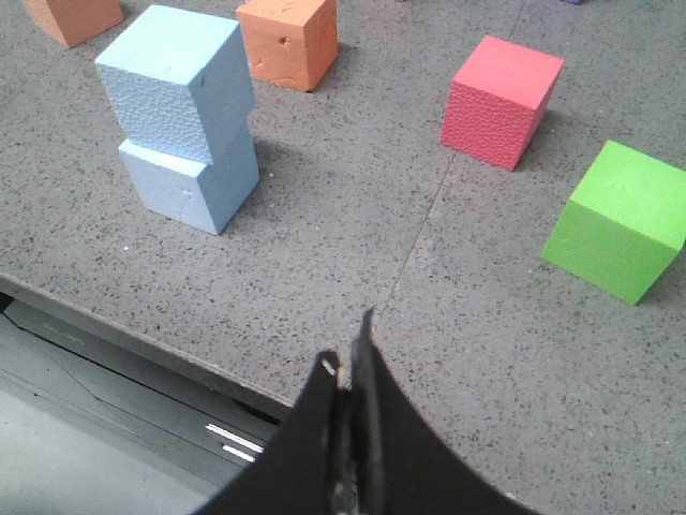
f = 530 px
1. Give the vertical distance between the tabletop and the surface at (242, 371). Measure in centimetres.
Roughly 0.0 cm
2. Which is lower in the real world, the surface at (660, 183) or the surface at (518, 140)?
The surface at (518, 140)
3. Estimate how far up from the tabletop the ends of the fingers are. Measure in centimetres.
Roughly 17.7 cm
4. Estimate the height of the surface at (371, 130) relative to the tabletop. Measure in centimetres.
Roughly 0.0 cm
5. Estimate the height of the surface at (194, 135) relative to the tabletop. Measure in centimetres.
Roughly 8.1 cm
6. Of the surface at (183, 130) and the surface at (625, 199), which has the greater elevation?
The surface at (183, 130)
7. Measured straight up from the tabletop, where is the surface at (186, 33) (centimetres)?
Roughly 11.7 cm
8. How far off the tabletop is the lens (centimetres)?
Roughly 29.0 cm
